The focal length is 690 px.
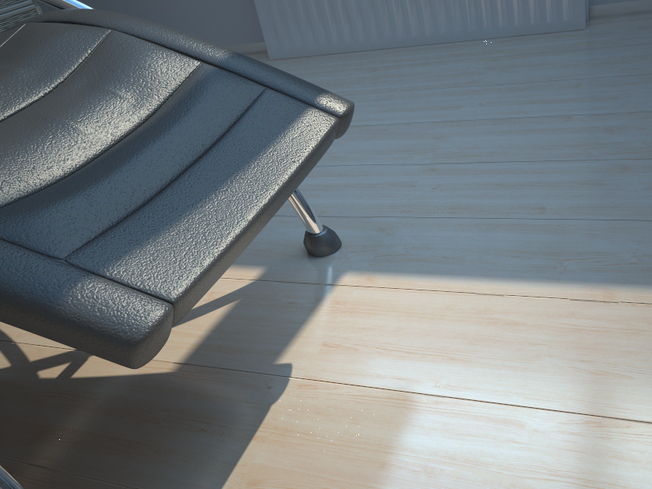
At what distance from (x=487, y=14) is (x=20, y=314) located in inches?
80.5

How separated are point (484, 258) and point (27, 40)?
34.7 inches

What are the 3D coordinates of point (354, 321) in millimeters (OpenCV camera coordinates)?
(49, 135, 1199)

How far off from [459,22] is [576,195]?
1.22m

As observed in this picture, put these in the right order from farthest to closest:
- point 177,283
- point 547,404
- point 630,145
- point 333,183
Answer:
point 333,183 > point 630,145 > point 547,404 > point 177,283

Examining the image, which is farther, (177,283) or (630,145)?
(630,145)

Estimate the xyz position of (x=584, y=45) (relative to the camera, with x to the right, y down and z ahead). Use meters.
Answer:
(0.80, -0.62, 2.12)

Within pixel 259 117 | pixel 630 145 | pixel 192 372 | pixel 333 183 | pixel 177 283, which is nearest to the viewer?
pixel 177 283

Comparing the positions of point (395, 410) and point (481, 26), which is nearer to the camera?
point (395, 410)

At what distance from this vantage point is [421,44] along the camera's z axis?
249 centimetres

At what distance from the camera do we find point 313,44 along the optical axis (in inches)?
105

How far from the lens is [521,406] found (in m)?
0.95

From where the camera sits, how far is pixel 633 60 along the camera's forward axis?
194cm

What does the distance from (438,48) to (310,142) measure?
1.55 meters

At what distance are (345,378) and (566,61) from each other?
1401mm

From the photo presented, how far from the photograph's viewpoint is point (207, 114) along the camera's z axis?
1040 millimetres

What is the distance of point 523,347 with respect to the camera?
1051mm

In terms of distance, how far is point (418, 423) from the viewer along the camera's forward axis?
97 cm

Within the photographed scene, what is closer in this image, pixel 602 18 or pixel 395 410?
pixel 395 410

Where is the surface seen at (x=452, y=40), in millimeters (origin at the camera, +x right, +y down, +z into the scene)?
(447, -724, 2440)

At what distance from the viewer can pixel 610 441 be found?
0.87m

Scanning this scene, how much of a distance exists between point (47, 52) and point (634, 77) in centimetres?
146

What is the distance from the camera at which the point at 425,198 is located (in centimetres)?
152
